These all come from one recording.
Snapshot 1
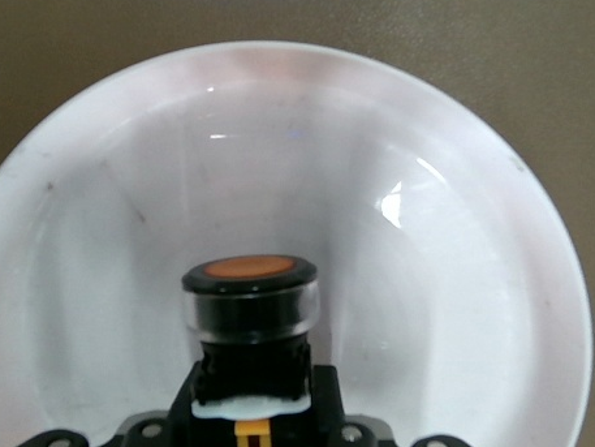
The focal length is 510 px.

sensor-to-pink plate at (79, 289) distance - 15.8 centimeters
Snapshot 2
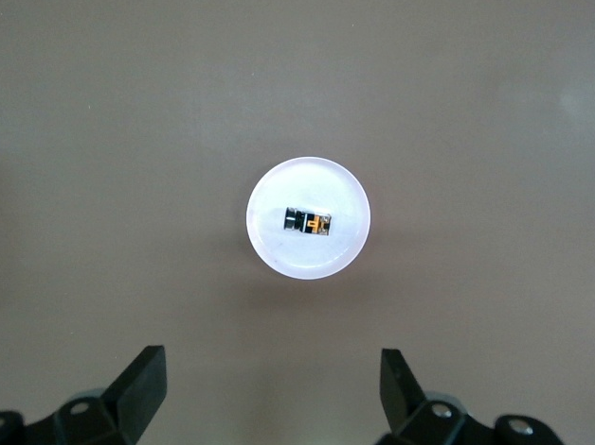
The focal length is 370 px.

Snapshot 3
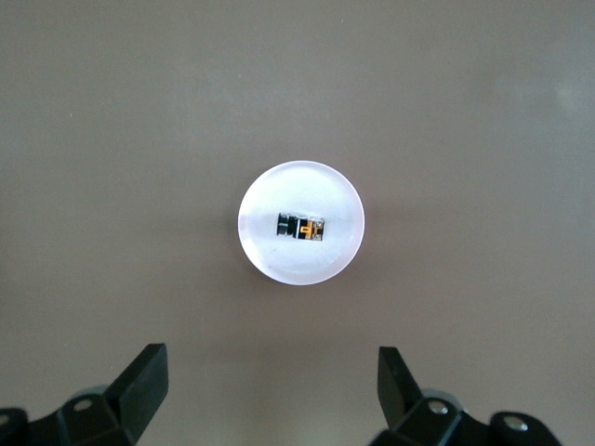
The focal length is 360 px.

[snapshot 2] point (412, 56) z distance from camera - 53.7 centimeters
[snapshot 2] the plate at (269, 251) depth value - 56.8 centimeters
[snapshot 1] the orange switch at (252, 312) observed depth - 12.1 centimeters
